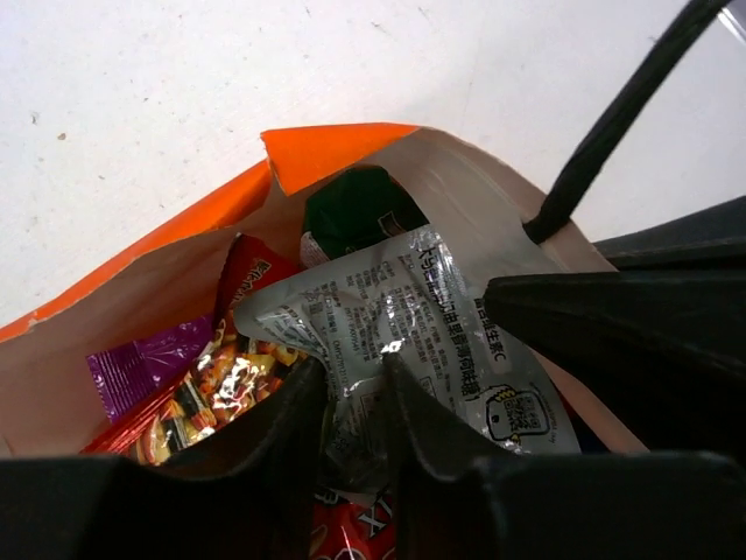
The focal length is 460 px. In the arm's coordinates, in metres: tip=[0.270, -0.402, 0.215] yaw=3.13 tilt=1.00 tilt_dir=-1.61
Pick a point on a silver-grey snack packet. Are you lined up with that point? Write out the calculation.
Silver-grey snack packet: at (400, 291)
Spot straight below the gripper: (355, 358)
Error right in the image: about 0.015 m
Error up in the image: about 0.023 m
Image right, in the arm's axes = (cos(yaw), sin(yaw)) = (cos(3.13), sin(3.13)) = (-1.000, 0.012)
Image up, in the arm's axes = (-sin(yaw), cos(yaw)) = (-0.012, -1.000)
Move = error right * image right + error up * image up = 0.015 * (-1.000, 0.012) + 0.023 * (-0.012, -1.000) = (-0.015, -0.023) m
Goal = tip + move = (0.270, -0.402) + (-0.015, -0.023) = (0.255, -0.425) m
Length of the move = sqrt((-0.015)^2 + (-0.023)^2) = 0.027 m
Lined up (within 0.02 m)? 0.027 >= 0.02, so no
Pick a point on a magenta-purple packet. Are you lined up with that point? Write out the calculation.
Magenta-purple packet: at (128, 372)
Spot straight below the gripper: (355, 358)
Error right in the image: about -0.088 m
Error up in the image: about -0.005 m
Image right, in the arm's axes = (cos(yaw), sin(yaw)) = (cos(3.13), sin(3.13)) = (-1.000, 0.012)
Image up, in the arm's axes = (-sin(yaw), cos(yaw)) = (-0.012, -1.000)
Move = error right * image right + error up * image up = -0.088 * (-1.000, 0.012) + (-0.005) * (-0.012, -1.000) = (0.088, 0.004) m
Goal = tip + move = (0.270, -0.402) + (0.088, 0.004) = (0.358, -0.398) m
Length of the move = sqrt(0.088^2 + 0.004^2) = 0.088 m
Lined up (within 0.02 m)? 0.088 >= 0.02, so no
